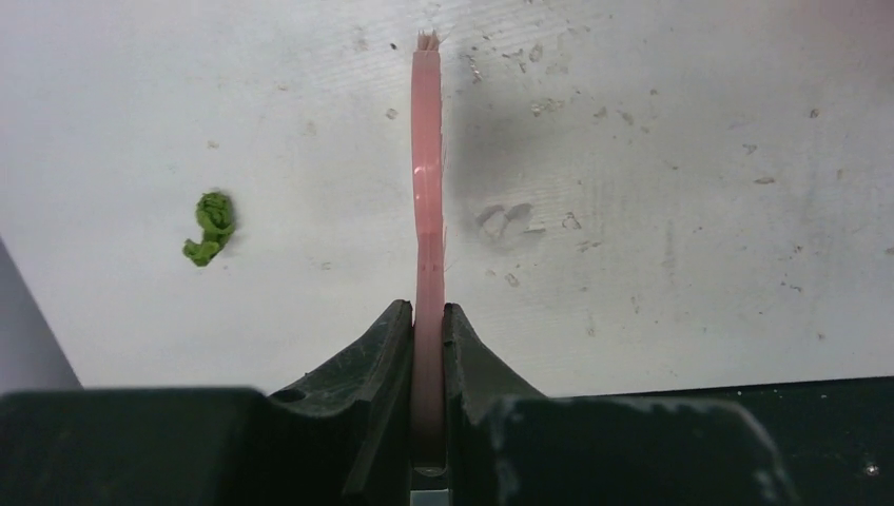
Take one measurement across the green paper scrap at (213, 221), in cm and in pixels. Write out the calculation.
Physical size ≈ 5.6 cm
Opposite edges: (200, 265), (222, 194)
Apparent size = √((222 - 200)² + (265 - 194)²) = 74 px
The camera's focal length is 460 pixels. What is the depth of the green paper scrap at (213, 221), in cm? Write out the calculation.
Depth = focal length · physical size / apparent size = 460 · 5.6 / 74 = 34.8 cm
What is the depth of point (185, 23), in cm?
30.2
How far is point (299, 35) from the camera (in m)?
0.29
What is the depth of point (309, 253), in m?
0.35
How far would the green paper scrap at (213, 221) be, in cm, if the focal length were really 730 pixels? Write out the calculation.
Depth = focal length · physical size / apparent size = 730 · 5.6 / 74 = 55.2 cm
